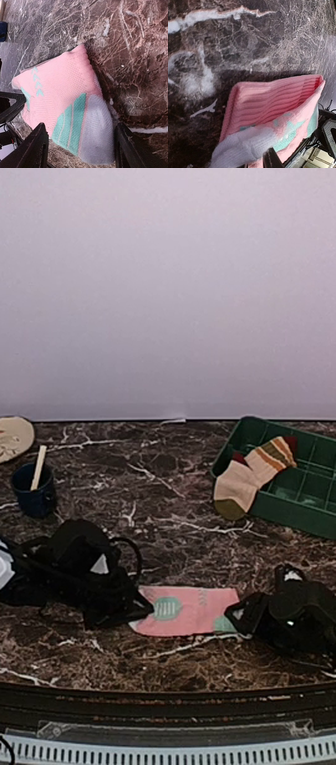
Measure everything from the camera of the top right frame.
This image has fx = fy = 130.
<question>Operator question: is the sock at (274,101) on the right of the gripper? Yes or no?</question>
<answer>Yes</answer>
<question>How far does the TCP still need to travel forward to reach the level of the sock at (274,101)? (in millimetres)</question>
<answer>29mm</answer>
